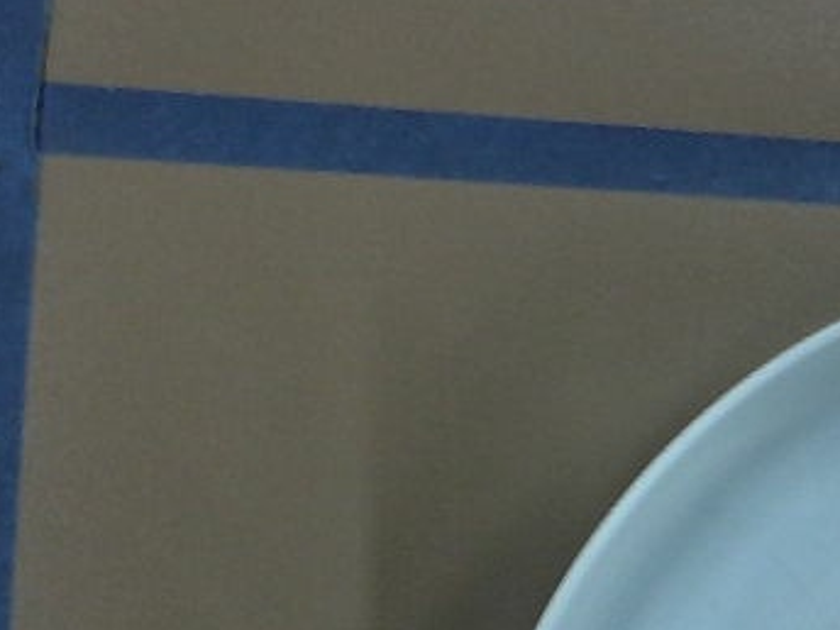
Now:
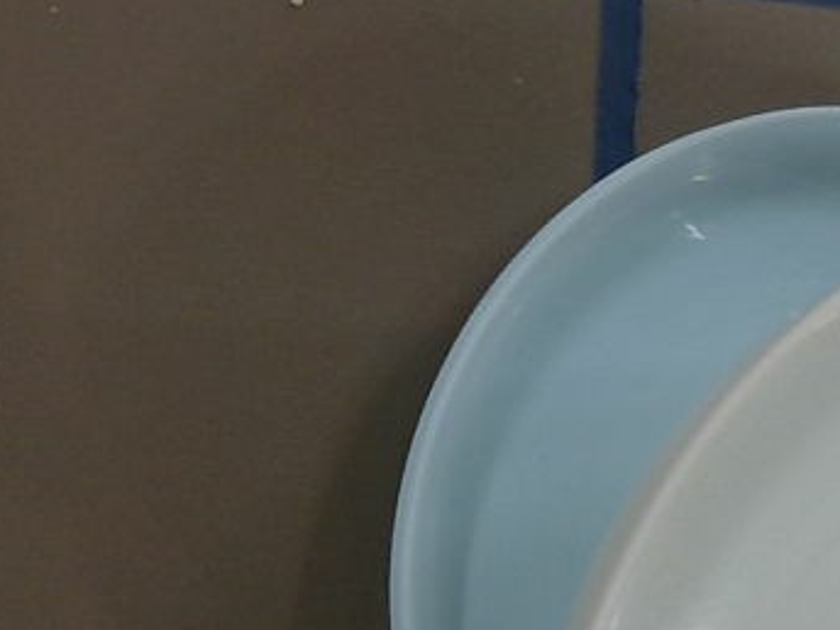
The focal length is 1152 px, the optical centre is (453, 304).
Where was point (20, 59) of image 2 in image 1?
out of view
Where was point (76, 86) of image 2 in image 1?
out of view
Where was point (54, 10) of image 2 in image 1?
out of view
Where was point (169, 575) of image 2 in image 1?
out of view
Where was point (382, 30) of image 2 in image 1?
out of view
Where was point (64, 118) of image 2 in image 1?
out of view
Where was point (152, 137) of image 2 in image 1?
out of view
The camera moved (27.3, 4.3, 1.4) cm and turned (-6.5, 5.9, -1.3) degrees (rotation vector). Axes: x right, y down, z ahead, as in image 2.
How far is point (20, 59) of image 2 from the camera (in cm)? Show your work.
In image 1: out of view, so can't triangulate
Depth: about 21.2 cm
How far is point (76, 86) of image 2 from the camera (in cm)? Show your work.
In image 1: out of view, so can't triangulate
Depth: about 21.5 cm
